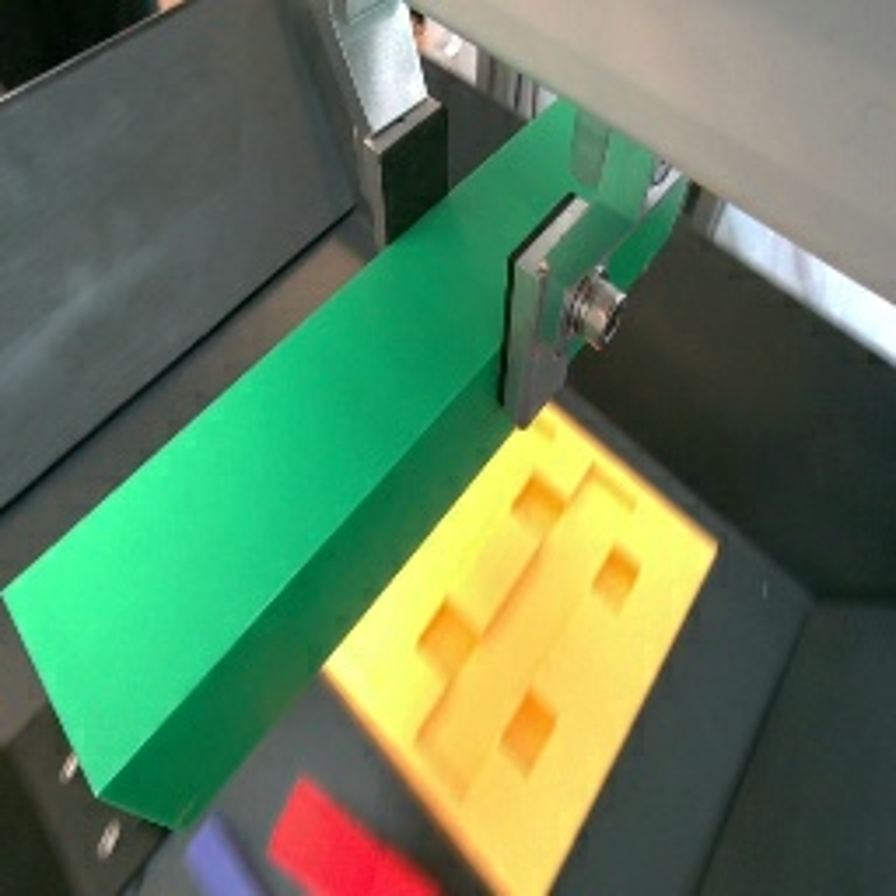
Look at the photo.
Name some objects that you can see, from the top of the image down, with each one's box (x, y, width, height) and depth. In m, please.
1. yellow board with slots: [326, 410, 392, 486]; 0.365 m
2. red block: [270, 780, 168, 116]; 0.301 m

